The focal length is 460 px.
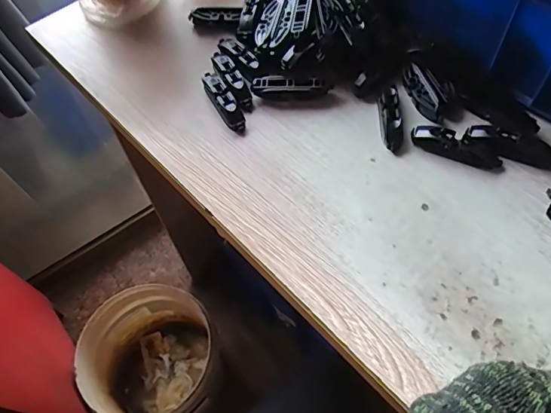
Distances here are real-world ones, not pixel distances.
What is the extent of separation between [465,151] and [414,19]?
5.73 inches

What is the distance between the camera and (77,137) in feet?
3.988

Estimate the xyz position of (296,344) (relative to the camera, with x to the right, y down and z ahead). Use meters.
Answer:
(0.055, 0.362, 1.195)

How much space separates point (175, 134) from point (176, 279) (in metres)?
0.801

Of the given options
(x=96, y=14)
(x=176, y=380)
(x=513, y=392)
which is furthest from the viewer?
(x=176, y=380)

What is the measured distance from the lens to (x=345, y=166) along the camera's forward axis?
0.429 m

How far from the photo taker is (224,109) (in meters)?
0.460

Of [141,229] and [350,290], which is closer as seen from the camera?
[350,290]

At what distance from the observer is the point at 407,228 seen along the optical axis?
1.285 ft

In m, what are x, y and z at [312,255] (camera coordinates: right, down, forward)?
(0.031, 0.041, 0.382)

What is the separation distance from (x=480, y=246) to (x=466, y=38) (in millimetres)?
207

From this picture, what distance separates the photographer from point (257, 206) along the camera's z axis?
1.359 ft

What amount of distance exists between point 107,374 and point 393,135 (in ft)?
2.765

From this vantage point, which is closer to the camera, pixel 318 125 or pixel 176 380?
pixel 318 125

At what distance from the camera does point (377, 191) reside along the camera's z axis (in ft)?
1.353

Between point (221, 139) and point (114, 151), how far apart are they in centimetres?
91.1

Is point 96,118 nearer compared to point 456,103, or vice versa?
point 456,103

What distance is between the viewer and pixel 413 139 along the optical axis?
433 millimetres

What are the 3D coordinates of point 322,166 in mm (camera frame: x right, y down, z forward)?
(45, -38, 431)

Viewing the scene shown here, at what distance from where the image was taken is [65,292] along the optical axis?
4.020 ft

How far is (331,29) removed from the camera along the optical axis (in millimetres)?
453

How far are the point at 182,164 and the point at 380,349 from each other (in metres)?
0.247

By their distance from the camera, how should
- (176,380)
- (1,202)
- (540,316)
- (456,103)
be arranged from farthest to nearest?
(1,202)
(176,380)
(456,103)
(540,316)
